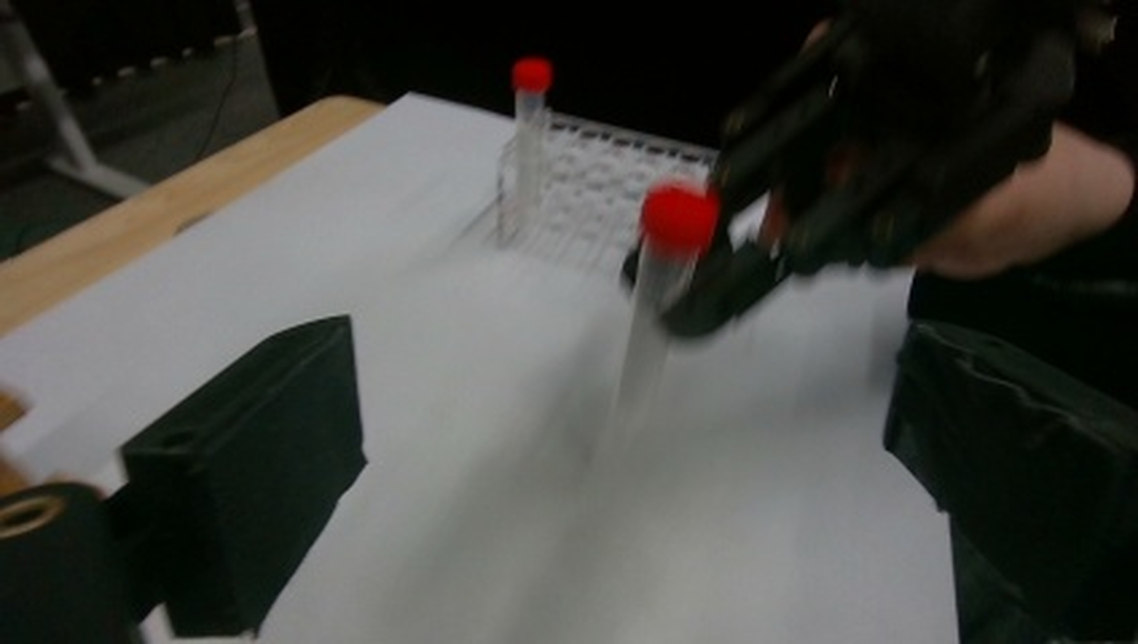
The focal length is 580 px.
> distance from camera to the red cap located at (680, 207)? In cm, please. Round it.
16
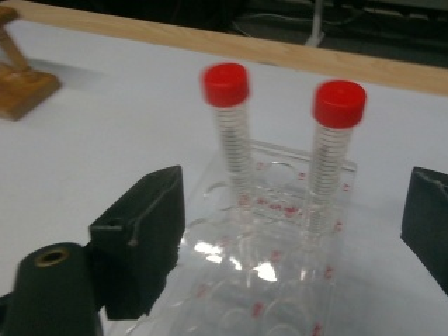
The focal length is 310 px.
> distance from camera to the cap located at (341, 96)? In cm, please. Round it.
12
